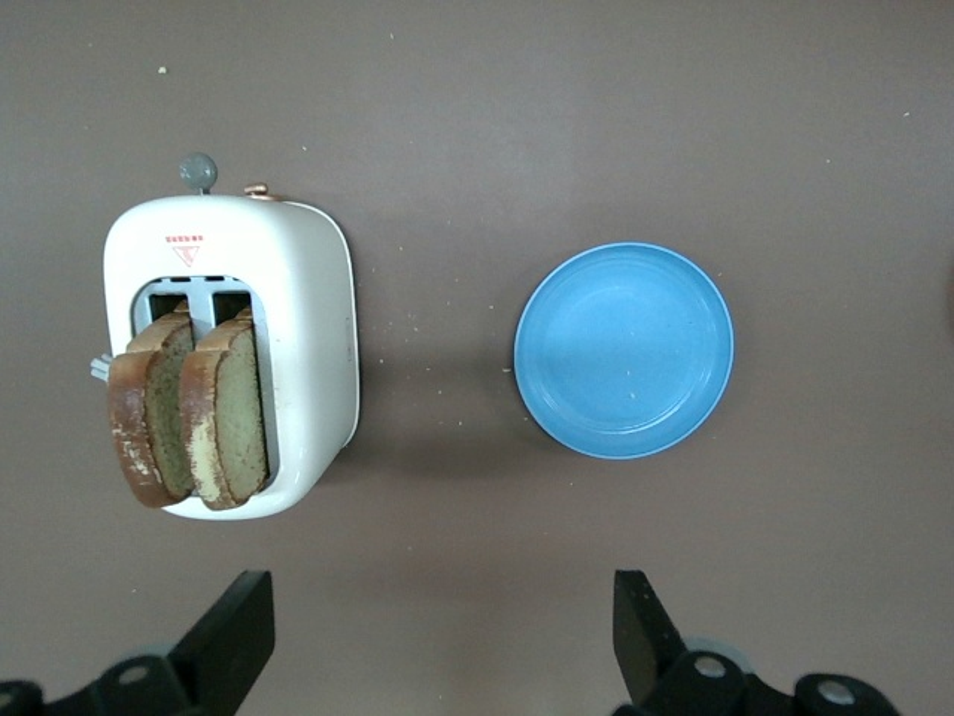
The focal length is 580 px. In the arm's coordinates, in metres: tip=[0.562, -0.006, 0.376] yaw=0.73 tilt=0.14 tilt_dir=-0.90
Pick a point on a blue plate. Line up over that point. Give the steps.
Blue plate: at (623, 334)
Where the gripper would land: (473, 336)
Error right in the image ≈ 0.139 m
Error up in the image ≈ -0.001 m
Image right, in the arm's axes = (cos(yaw), sin(yaw)) = (cos(0.73), sin(0.73)) = (0.745, 0.667)
Image up, in the arm's axes = (-sin(yaw), cos(yaw)) = (-0.667, 0.745)
Move = error right × image right + error up × image up = 0.139 × (0.745, 0.667) + (-0.001) × (-0.667, 0.745) = (0.104, 0.092) m
New position = tip + move = (0.562, -0.006) + (0.104, 0.092) = (0.666, 0.086) m
Distance to move = √(0.104² + 0.092²) = 0.139 m
Lined up before moving (within 0.02 m)? 0.139 ≥ 0.02, so no
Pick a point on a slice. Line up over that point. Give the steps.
Slice: at (143, 373)
Where the gripper would land: (473, 336)
Error right in the image ≈ -0.178 m
Error up in the image ≈ 0.024 m (measured parallel to the ground, though from here the point appears below the landing spot)
Image right, in the arm's axes = (cos(yaw), sin(yaw)) = (cos(0.73), sin(0.73)) = (0.745, 0.667)
Image up, in the arm's axes = (-sin(yaw), cos(yaw)) = (-0.667, 0.745)
Move = error right × image right + error up × image up = -0.178 × (0.745, 0.667) + 0.024 × (-0.667, 0.745) = (-0.149, -0.101) m
New position = tip + move = (0.562, -0.006) + (-0.149, -0.101) = (0.413, -0.107) m
Distance to move = √((-0.149)² + (-0.101)²) = 0.180 m
Lined up before moving (within 0.02 m)? 0.180 ≥ 0.02, so no
